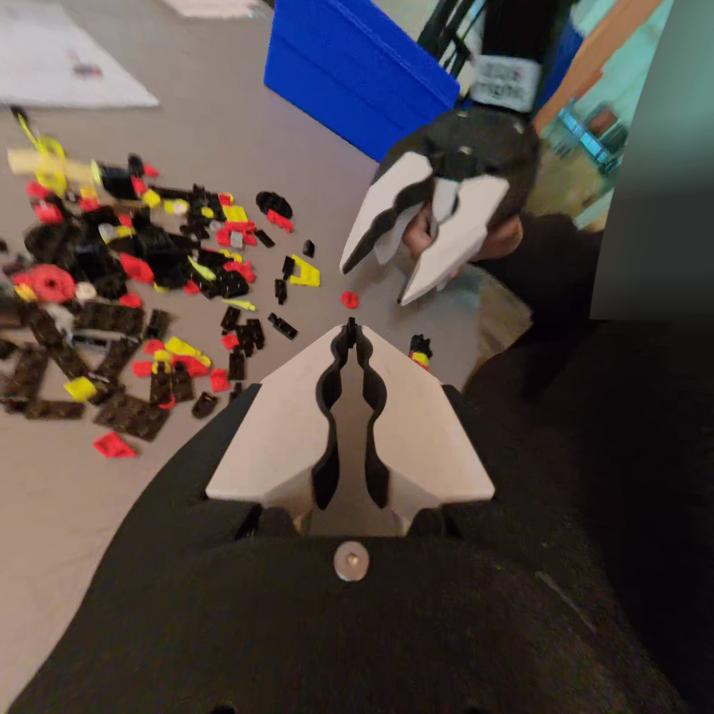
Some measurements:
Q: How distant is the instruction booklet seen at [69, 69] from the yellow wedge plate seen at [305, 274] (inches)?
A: About 8.8 in apart.
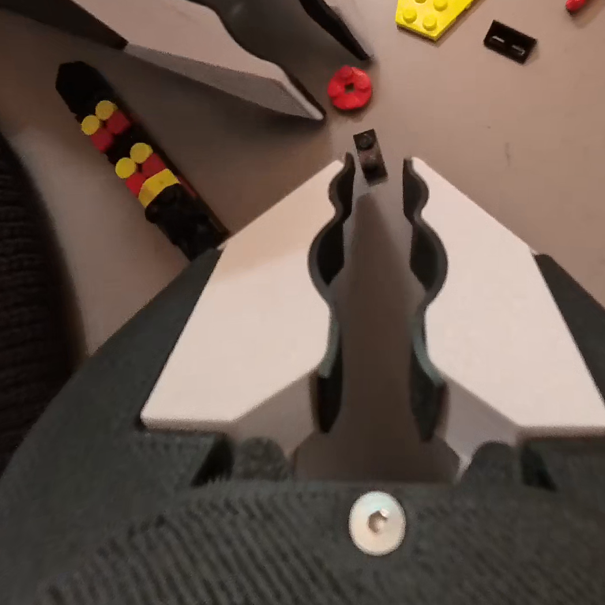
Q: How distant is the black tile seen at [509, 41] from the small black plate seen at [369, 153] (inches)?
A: About 2.4 in apart.
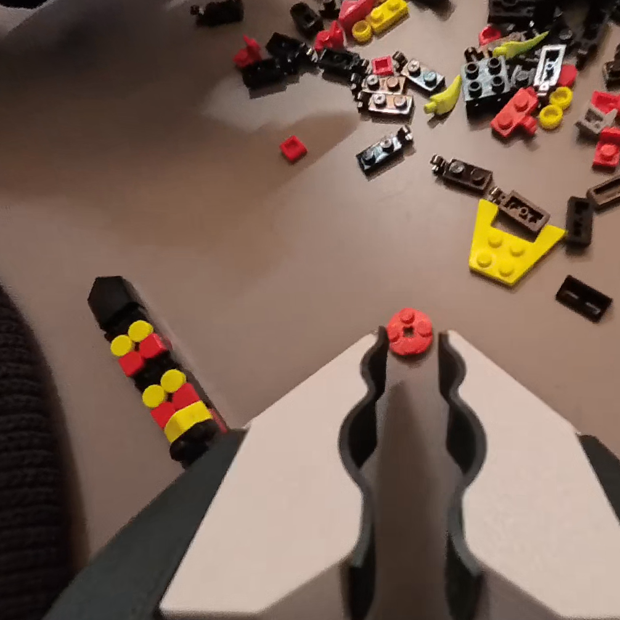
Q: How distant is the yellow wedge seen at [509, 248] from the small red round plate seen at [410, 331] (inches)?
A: About 1.7 in apart.
